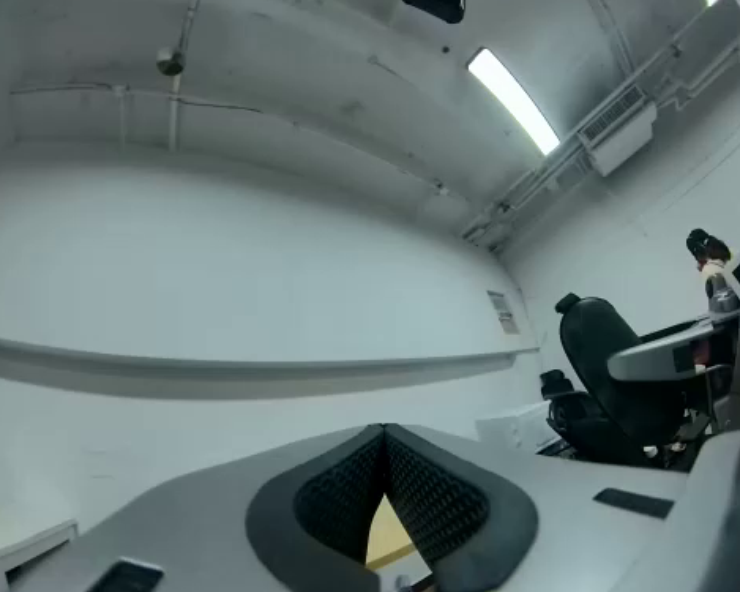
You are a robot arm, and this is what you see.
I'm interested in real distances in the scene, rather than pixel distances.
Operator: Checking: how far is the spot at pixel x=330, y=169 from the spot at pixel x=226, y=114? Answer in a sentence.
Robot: I get 101 cm.
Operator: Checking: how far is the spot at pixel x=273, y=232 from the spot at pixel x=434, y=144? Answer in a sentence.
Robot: I get 183 cm.
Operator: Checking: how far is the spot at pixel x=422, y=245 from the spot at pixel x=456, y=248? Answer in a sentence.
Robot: I get 66 cm.
